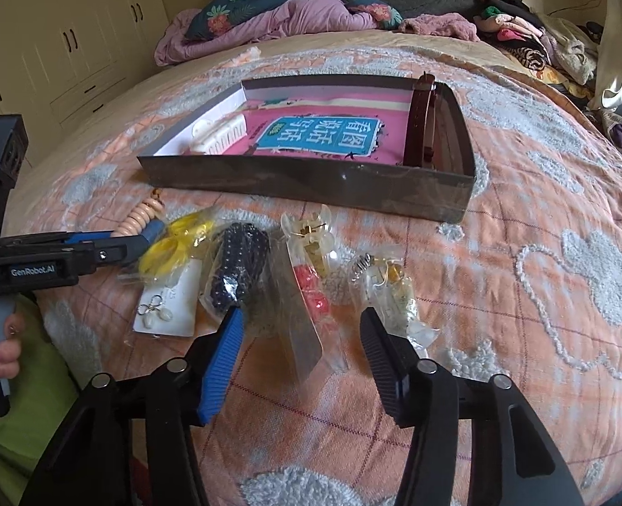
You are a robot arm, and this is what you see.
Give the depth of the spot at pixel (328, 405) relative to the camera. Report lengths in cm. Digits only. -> 11.7
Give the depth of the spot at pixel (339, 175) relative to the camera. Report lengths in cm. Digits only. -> 17.3
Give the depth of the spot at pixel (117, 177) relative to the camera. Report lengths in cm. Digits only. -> 27.9
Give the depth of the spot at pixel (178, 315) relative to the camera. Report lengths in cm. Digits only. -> 15.0
